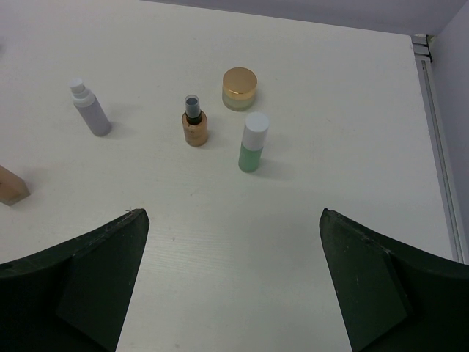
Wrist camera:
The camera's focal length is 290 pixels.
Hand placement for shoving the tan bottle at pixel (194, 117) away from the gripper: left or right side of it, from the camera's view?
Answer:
right
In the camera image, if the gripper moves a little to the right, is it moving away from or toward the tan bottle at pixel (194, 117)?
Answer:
away from
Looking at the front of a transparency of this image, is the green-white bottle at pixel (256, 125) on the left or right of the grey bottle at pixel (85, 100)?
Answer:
right
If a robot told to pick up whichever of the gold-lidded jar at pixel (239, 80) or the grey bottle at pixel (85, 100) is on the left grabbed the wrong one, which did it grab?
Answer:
the gold-lidded jar
